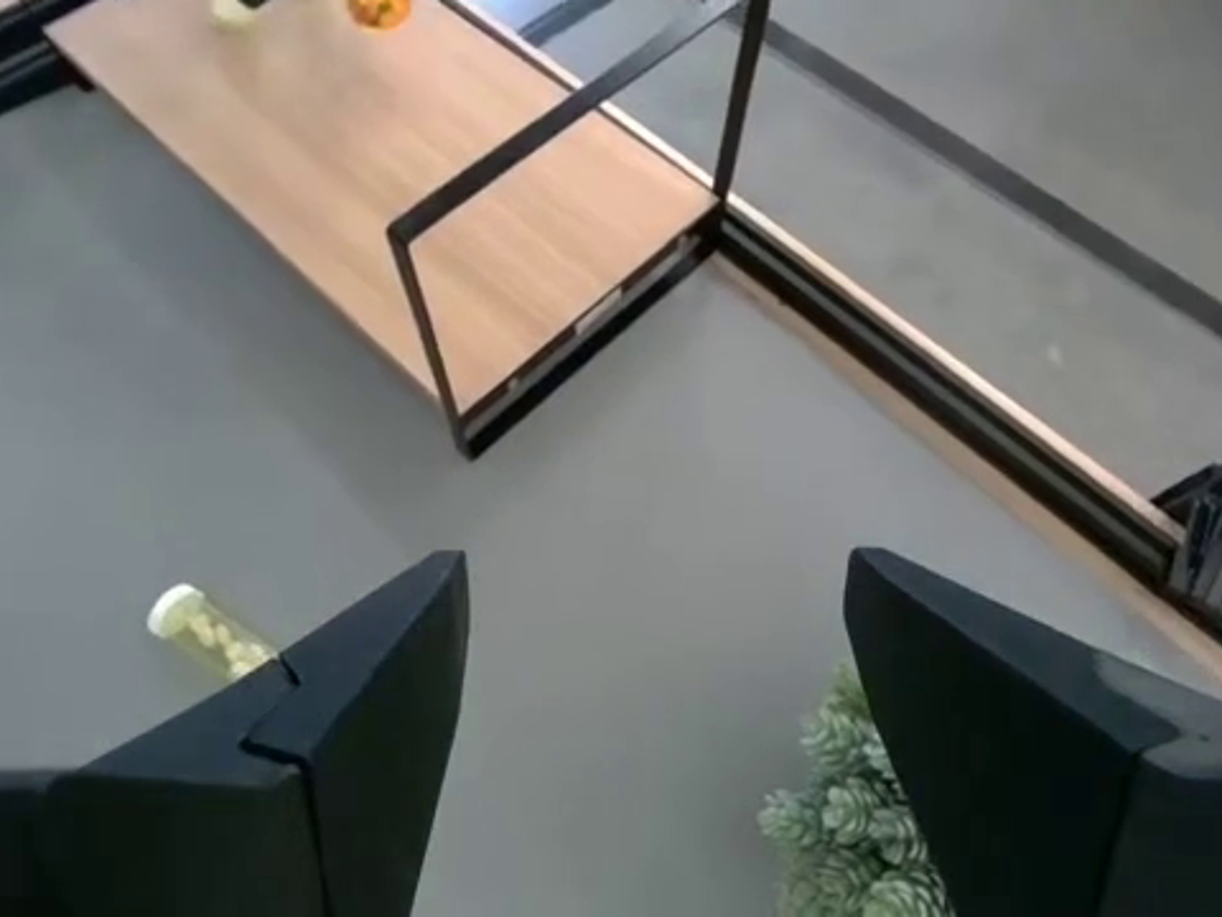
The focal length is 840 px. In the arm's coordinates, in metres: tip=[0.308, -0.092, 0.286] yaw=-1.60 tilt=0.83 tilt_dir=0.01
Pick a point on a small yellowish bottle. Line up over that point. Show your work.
Small yellowish bottle: at (187, 620)
Where the gripper would land: (649, 796)
Offset right in the image ≈ -0.216 m
Offset up in the image ≈ 0.073 m
Image right, in the arm's axes = (cos(yaw), sin(yaw)) = (cos(-1.60), sin(-1.60)) = (-0.029, -1.000)
Image up, in the arm's axes = (-sin(yaw), cos(yaw)) = (1.000, -0.029)
Move = offset right × image right + offset up × image up = -0.216 × (-0.029, -1.000) + 0.073 × (1.000, -0.029) = (0.079, 0.214) m
Goal = tip + move = (0.308, -0.092) + (0.079, 0.214) = (0.387, 0.122) m
Length of the move = √(0.079² + 0.214²) = 0.228 m
Lined up before moving (within 0.02 m)? 0.228 ≥ 0.02, so no
